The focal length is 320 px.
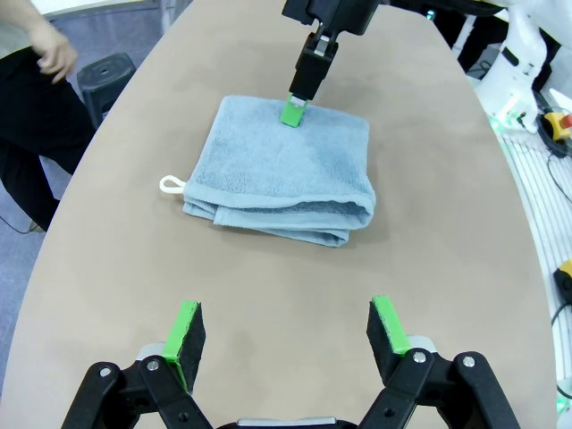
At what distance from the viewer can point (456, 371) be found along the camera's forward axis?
3.27 inches

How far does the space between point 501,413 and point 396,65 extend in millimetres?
576

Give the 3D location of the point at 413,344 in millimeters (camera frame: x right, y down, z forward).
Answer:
(44, 42, 99)

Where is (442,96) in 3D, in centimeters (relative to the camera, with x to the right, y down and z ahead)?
(27.1, -21.0, 48.1)

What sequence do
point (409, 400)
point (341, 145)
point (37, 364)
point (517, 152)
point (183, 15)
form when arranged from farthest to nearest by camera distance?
point (517, 152) → point (183, 15) → point (341, 145) → point (37, 364) → point (409, 400)

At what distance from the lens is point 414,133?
417 millimetres

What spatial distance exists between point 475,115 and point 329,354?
461mm

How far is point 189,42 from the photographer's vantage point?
49.6 centimetres

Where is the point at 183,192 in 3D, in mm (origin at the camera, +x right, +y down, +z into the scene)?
(-101, -28, 316)

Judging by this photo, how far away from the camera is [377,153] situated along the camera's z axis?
388 millimetres

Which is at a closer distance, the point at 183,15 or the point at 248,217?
the point at 248,217

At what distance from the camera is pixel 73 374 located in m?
0.221

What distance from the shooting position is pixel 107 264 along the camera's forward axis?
0.919ft

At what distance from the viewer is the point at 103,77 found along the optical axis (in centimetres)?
113.6

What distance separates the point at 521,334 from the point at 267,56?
1.741 ft

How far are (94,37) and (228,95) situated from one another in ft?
8.858

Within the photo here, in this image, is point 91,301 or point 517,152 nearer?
point 91,301

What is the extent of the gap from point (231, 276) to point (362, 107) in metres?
0.300

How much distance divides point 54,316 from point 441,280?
0.389 m

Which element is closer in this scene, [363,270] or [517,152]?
[363,270]

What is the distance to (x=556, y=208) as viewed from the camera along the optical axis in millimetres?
573

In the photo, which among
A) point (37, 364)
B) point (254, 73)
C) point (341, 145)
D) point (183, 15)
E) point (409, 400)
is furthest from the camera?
point (183, 15)

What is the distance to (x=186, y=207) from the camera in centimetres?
31.9
